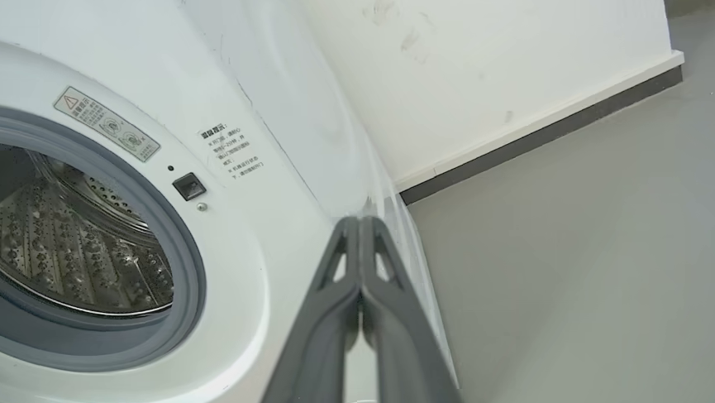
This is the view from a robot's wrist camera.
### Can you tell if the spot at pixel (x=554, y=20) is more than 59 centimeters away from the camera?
yep

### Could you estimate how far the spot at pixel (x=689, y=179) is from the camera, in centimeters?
Its depth is about 72.3 centimeters.

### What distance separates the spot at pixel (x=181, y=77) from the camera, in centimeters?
The camera is 30.6 centimeters from the spot at pixel (x=181, y=77).

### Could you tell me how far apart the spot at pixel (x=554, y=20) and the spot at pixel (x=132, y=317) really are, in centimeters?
My estimate is 98.1 centimeters.

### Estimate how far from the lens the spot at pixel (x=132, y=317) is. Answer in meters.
0.588 meters or so.

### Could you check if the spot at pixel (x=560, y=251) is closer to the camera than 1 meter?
yep

